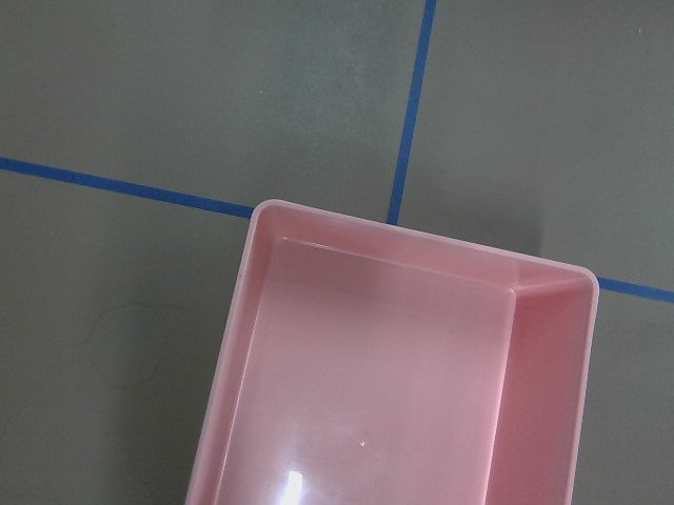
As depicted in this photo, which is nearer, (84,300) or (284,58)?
(84,300)

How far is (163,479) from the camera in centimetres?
39.5

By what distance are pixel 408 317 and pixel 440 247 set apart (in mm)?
98

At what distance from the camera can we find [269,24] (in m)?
0.445

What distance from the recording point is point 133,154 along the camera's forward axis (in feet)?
1.382

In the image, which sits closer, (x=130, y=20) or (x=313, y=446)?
(x=313, y=446)

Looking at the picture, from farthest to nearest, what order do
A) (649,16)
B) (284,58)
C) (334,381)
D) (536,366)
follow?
(649,16) > (284,58) > (334,381) > (536,366)

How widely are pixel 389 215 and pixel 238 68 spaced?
18.9 centimetres

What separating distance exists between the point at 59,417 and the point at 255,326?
172mm

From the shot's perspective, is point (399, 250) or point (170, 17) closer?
point (399, 250)

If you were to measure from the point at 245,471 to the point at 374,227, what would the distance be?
23.2 cm

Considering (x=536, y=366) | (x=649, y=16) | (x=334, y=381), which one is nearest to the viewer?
(x=536, y=366)

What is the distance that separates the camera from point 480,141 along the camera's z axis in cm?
45.3

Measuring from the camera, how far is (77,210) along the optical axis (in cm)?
41.2

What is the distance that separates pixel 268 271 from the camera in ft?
1.376

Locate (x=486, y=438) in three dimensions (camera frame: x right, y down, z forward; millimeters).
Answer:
(128, 162, 421)

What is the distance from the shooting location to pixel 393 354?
16.62 inches

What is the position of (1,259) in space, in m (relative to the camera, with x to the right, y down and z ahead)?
(-0.279, 0.007, 0.402)

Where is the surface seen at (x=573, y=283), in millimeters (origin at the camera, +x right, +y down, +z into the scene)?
(172, 24, 356)

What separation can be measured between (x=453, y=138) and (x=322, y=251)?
0.162m

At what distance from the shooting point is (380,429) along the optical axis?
414 millimetres

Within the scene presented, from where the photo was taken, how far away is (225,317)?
16.28 inches

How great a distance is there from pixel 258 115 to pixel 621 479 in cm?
45.9
